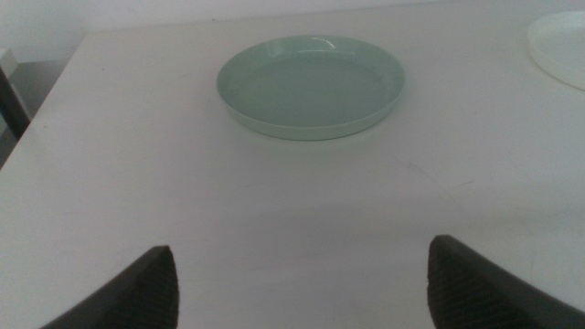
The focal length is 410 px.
Query: How far away does point (395, 297) sit from the point where this was shot?
Result: Approx. 24.2 cm
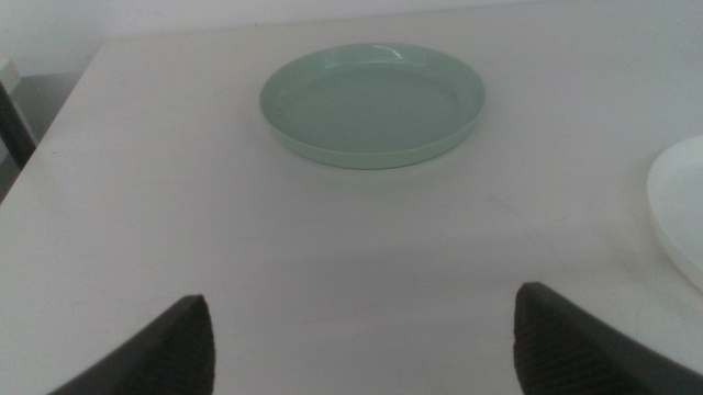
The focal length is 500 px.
Query: How far away does point (613, 151) sit from the point where this was shot?
Result: Approx. 36.4 cm
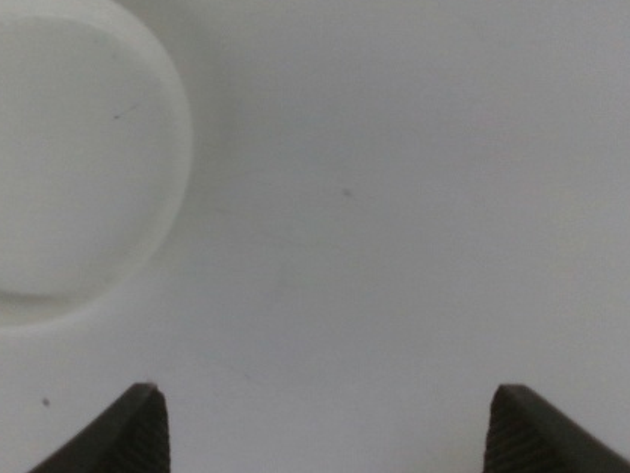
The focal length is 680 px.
Query: How far away does point (91, 192) sit from the point where this was shot?
Result: Approx. 35.9 cm
